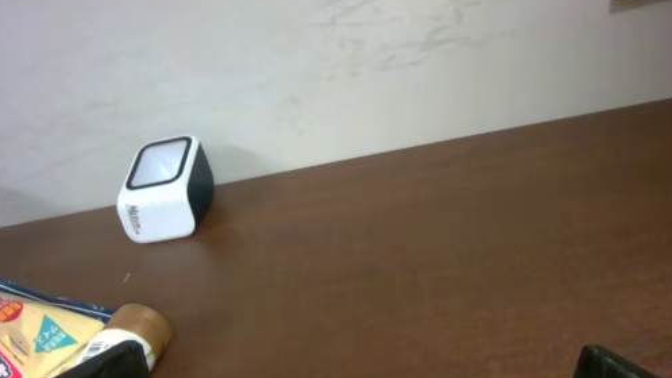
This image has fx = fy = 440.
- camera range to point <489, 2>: 0.528 meters.
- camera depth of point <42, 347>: 0.337 meters.
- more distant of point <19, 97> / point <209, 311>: Point <19, 97>.
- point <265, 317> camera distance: 0.373 meters.
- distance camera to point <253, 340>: 0.353 meters.
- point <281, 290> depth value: 0.402 meters.
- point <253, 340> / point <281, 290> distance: 0.060 meters.
